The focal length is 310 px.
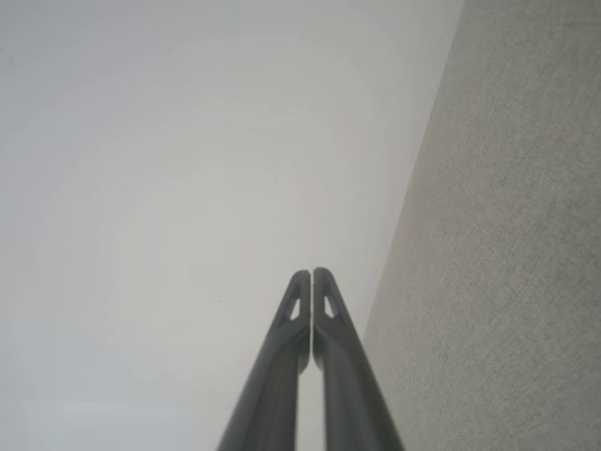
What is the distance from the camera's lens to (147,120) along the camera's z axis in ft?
1.733

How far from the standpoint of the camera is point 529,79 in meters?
0.190

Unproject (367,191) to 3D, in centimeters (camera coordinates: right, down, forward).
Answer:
(13.6, -6.9, 63.3)

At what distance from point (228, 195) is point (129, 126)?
0.659 feet

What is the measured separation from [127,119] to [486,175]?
54.3cm

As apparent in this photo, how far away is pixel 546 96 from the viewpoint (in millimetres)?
175

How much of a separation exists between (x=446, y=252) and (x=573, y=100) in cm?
14.8

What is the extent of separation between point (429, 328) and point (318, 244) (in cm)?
40.0

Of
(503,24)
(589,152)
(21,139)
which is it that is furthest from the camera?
(21,139)

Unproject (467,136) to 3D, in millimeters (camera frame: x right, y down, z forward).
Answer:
(141, -75, 257)

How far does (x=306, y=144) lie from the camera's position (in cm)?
58.4

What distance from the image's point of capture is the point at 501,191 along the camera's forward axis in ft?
0.685

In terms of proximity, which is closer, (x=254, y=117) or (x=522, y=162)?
(x=522, y=162)

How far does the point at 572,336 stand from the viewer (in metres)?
0.148

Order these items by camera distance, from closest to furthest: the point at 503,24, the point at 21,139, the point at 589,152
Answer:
the point at 589,152, the point at 503,24, the point at 21,139

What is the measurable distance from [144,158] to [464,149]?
51.5cm

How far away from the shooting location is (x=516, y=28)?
207 millimetres

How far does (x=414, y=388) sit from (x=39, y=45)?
0.709 m

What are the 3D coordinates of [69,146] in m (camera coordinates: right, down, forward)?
(-0.409, -0.139, 0.548)

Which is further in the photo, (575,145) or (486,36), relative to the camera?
(486,36)

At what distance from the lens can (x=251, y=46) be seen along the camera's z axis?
503 millimetres

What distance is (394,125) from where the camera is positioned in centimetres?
56.4
